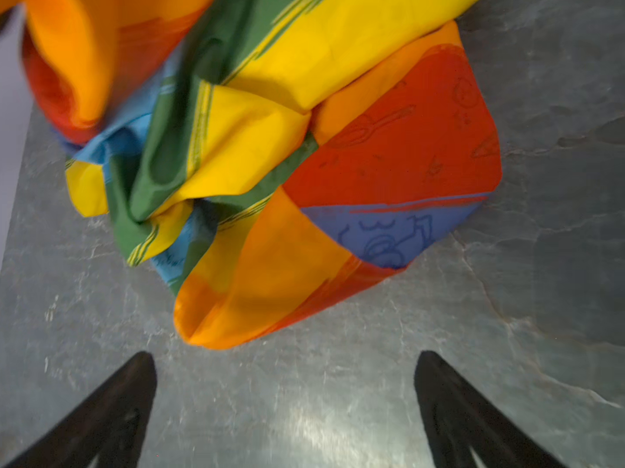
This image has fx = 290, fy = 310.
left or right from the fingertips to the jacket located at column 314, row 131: right
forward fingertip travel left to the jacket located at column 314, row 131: 11.2 centimeters
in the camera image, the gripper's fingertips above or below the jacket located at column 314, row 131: below
